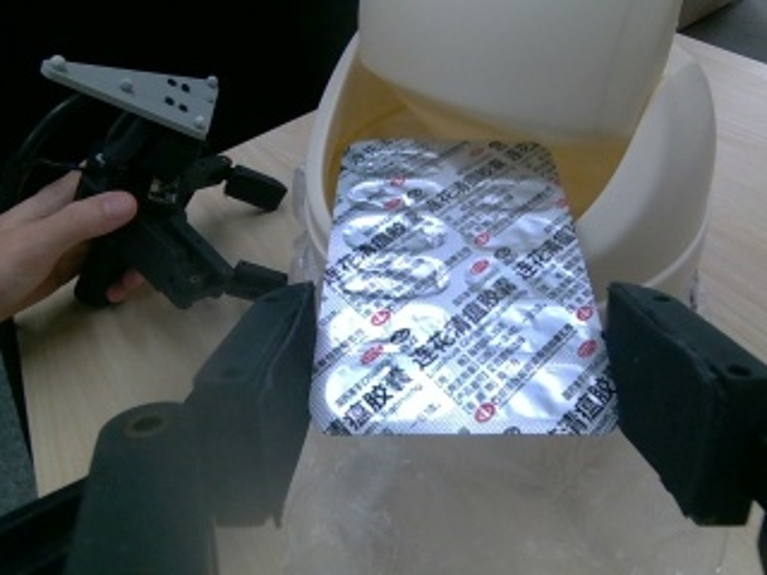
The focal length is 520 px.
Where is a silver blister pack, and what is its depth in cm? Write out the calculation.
Location: (461, 350)
Opposite edges: (322, 287), (590, 287)
Size in the image = 590 - 322 = 268 px
Actual size ≈ 4.8 cm
Depth = focal length × actual size / size in the image = 520 × 4.8 / 268 = 9.3 cm
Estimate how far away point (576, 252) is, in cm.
9.8
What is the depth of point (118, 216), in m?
0.266
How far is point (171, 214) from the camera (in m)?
0.299
